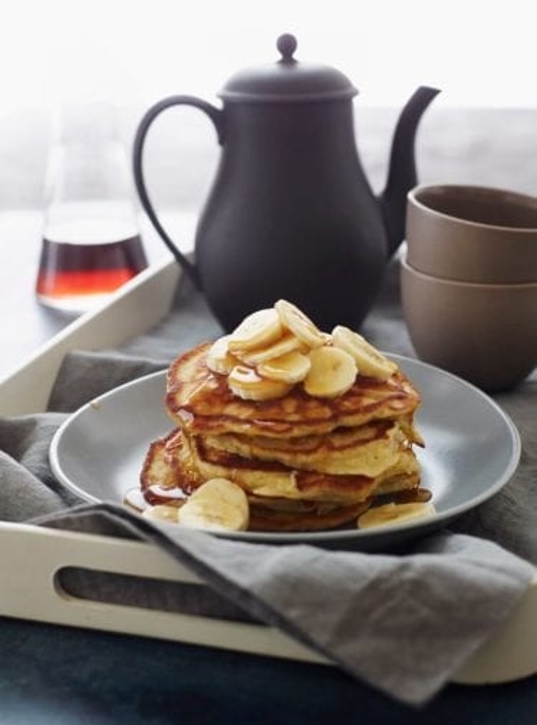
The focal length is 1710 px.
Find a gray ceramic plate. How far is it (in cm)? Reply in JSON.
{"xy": [442, 424], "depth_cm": 93.6}
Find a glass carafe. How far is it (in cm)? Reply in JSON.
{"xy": [88, 213], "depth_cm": 123.2}
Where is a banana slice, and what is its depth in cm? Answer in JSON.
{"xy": [394, 514], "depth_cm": 82.6}
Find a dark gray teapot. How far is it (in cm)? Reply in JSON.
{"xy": [292, 195], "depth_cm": 108.3}
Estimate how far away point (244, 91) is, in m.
1.069
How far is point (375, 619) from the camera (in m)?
0.718
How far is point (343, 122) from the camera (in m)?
1.090
